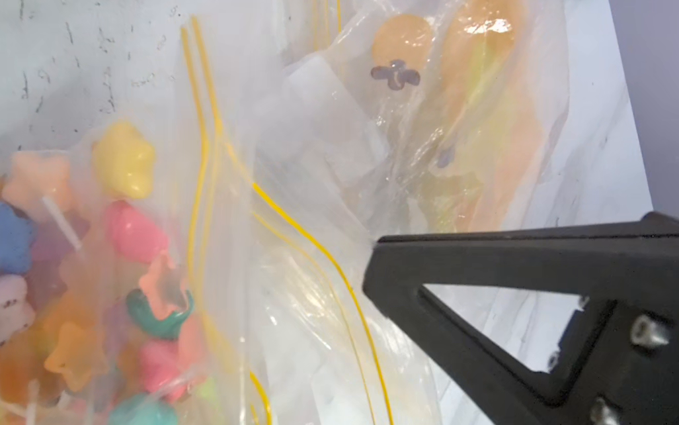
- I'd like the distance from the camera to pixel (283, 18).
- 0.224m
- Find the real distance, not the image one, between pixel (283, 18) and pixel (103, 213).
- 0.131m
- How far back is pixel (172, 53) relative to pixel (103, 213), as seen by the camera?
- 0.035m
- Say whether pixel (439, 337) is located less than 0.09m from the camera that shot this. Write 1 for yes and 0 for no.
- 0
